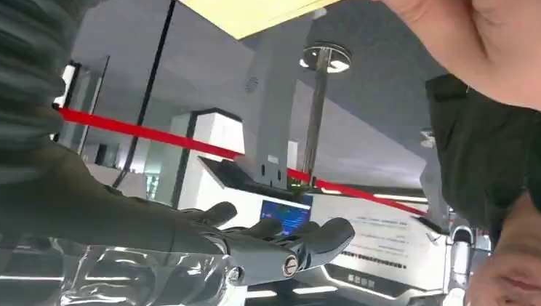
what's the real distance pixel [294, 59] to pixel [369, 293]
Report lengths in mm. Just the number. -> 6795
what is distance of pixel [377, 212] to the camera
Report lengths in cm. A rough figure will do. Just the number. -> 721
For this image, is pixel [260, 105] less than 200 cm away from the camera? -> yes
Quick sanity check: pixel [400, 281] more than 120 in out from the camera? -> yes
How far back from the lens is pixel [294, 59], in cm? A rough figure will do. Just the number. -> 155
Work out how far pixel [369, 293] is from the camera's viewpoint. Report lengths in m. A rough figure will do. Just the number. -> 6.94
